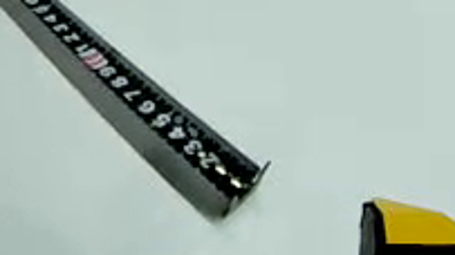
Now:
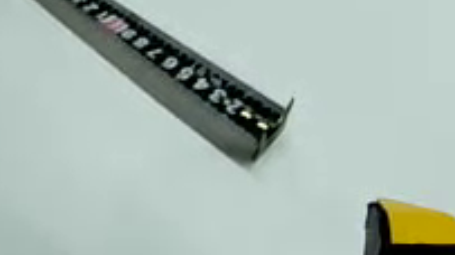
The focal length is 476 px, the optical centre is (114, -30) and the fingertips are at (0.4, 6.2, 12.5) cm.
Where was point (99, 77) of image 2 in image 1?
[76, 112]
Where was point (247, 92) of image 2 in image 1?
[223, 147]
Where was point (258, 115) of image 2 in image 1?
[231, 173]
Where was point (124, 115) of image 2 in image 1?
[96, 157]
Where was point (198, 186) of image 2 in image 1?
[165, 237]
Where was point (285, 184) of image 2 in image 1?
[253, 242]
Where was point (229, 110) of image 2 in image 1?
[203, 164]
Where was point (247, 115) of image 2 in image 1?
[221, 171]
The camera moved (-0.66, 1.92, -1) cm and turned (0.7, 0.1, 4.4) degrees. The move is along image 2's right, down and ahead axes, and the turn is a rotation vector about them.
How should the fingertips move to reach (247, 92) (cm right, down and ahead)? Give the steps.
In image 1: (223, 147)
Lens distortion: too large to triangulate
Depth ≈ 20.1 cm
Right of the camera ≈ 5.9 cm
Down from the camera ≈ 5.4 cm
From the fingertips = (right, down, depth) - fingertips = (5.9, 5.4, 20.1) - (0.4, 6.2, 12.5) = (5.5, -0.8, 7.6) cm
Between the fingers? no
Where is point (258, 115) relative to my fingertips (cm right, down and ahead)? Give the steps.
In image 1: (231, 173)
Lens distortion: too large to triangulate
Depth ≈ 19.0 cm
Right of the camera ≈ 6.1 cm
Down from the camera ≈ 6.2 cm
From the fingertips = (right, down, depth) - fingertips = (6.1, 6.2, 19.0) - (0.4, 6.2, 12.5) = (5.7, 0.0, 6.5) cm
Between the fingers? no
